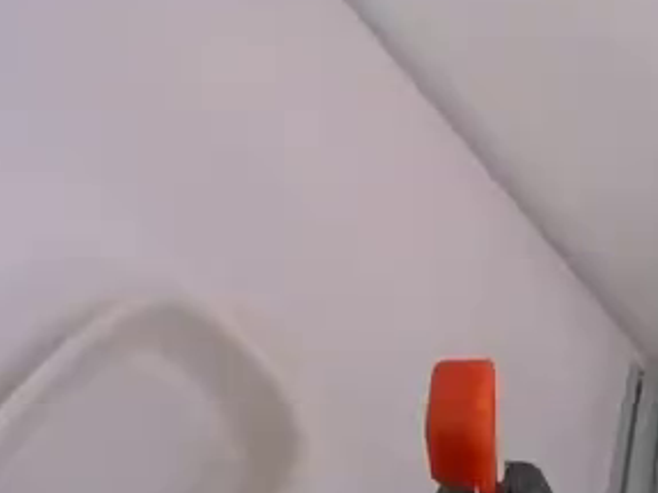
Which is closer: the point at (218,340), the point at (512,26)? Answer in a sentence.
The point at (218,340) is nearer the lens.
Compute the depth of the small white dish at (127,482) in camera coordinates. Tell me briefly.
Around 0.499 m.
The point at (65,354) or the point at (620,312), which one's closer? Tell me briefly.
the point at (65,354)
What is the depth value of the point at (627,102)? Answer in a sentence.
The camera is 0.899 m from the point at (627,102).
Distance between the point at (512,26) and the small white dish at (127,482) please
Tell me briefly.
~0.620 m
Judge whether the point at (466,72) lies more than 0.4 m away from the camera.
yes
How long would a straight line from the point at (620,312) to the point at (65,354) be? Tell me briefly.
Roughly 0.699 m in a straight line.
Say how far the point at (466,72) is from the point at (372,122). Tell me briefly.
Close to 0.142 m.
